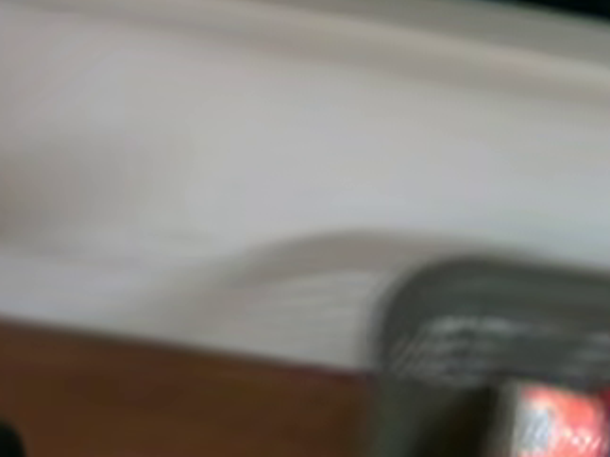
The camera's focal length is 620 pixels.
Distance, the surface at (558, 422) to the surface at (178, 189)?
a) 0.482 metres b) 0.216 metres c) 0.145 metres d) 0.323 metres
d
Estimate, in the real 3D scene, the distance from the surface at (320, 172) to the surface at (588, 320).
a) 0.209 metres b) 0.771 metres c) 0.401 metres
a
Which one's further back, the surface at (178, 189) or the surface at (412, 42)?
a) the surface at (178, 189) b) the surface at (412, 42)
a
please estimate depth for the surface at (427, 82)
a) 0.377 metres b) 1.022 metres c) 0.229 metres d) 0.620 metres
a
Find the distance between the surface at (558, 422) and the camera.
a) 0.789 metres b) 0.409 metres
b
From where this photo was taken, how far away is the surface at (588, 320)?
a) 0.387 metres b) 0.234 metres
a
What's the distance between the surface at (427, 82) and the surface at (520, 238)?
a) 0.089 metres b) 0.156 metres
b
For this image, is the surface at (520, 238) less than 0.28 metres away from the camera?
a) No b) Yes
a
